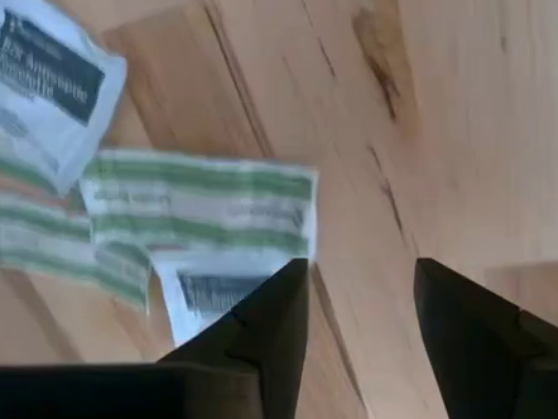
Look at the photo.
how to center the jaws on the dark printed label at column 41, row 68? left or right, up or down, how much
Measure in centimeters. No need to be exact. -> left 10 cm, up 5 cm
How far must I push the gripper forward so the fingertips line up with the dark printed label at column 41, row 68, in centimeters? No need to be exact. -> about 4 cm
